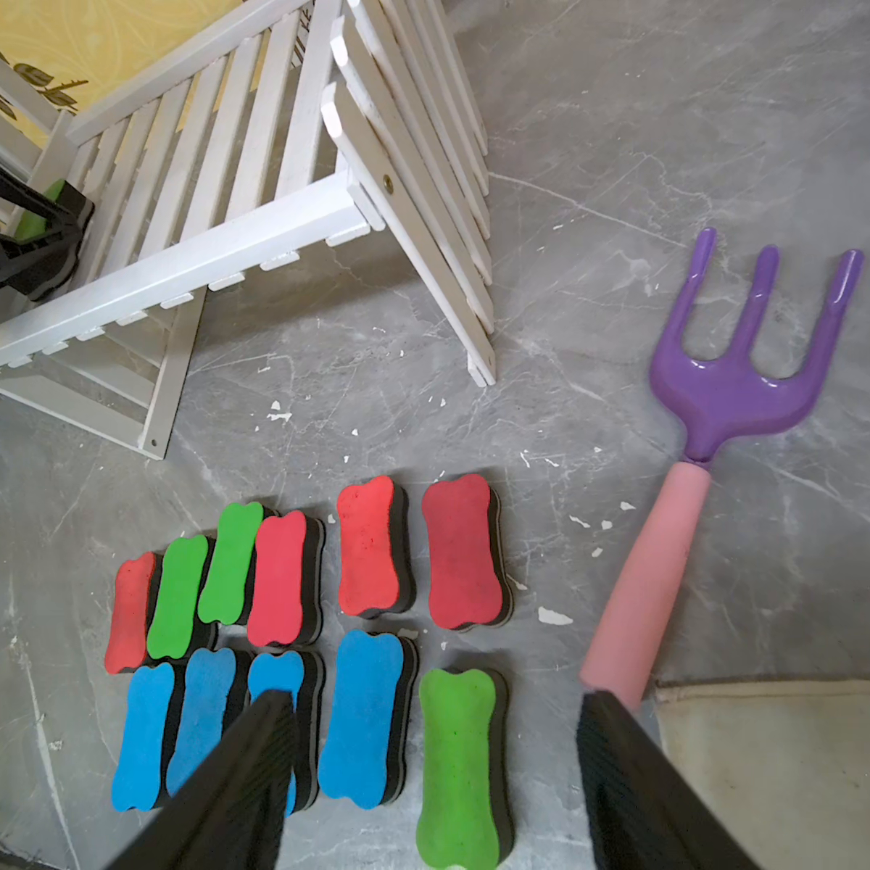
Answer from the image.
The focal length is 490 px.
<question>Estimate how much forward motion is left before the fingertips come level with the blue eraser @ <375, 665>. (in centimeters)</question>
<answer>11 cm.</answer>
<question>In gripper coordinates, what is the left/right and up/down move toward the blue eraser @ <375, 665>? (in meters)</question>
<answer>Left 0.03 m / down 0.12 m.</answer>
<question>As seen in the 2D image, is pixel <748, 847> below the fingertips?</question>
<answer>Yes.</answer>
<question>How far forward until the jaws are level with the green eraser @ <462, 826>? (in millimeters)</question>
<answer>51 mm.</answer>
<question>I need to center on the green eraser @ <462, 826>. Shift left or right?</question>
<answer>Right.</answer>
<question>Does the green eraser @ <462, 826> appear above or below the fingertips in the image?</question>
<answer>Below.</answer>
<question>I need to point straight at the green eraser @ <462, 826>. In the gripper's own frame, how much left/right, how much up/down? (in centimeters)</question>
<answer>Right 1 cm / down 13 cm.</answer>
